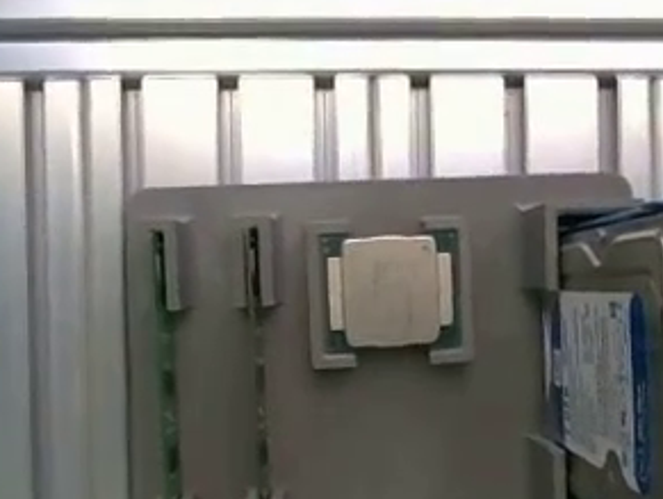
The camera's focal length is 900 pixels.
What's the camera depth reading for the spot at pixel (x=226, y=372)?
(a) 0.190 m
(b) 0.099 m
(c) 0.364 m
(d) 0.699 m
(c) 0.364 m
Can you tell how far the spot at pixel (x=388, y=258) is from the camera?
(a) 0.354 m
(b) 0.223 m
(a) 0.354 m
Checking: how far is the spot at pixel (x=604, y=183) from the spot at pixel (x=226, y=372)?
(a) 1.849 m
(b) 0.384 m
(c) 0.175 m
(d) 0.842 m
(c) 0.175 m
How far away from the viewer does the spot at pixel (x=112, y=121) sit?
(a) 0.081 m
(b) 0.379 m
(c) 0.037 m
(d) 0.175 m
(b) 0.379 m
